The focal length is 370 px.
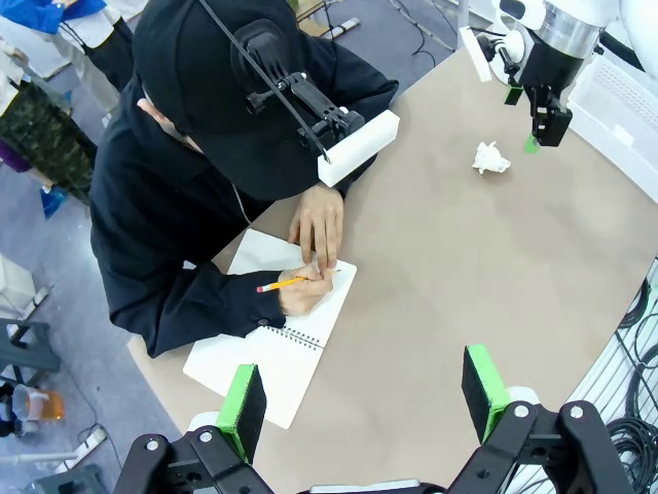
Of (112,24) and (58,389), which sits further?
(58,389)

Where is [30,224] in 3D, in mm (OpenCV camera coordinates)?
(-2036, -184, 1963)

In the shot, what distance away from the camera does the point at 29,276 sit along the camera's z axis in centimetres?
178.1

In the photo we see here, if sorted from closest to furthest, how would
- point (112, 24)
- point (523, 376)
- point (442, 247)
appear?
point (523, 376)
point (442, 247)
point (112, 24)

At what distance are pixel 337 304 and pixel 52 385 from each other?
1914mm

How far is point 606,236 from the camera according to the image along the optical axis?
538mm

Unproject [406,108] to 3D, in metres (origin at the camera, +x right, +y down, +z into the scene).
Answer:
(0.154, -0.282, 0.688)

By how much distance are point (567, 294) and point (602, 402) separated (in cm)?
28.1

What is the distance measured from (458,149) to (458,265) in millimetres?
220

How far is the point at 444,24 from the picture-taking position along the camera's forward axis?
193.5cm

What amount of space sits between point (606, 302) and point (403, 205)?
39.7cm

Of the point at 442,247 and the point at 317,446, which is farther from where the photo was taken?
the point at 442,247

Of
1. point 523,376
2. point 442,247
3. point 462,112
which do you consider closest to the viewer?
point 523,376

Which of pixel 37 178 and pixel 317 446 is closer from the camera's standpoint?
pixel 317 446

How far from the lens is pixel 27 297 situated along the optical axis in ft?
5.495

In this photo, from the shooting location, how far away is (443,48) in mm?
1854

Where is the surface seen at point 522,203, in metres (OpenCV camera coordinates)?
(0.338, -0.085, 0.586)

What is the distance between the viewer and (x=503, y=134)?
634 mm

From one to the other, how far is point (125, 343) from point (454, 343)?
157.6 centimetres

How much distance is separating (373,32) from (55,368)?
2643 mm

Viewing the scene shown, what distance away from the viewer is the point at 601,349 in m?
0.483

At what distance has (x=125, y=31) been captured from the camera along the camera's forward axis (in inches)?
53.72

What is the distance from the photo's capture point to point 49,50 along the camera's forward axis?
2.350m
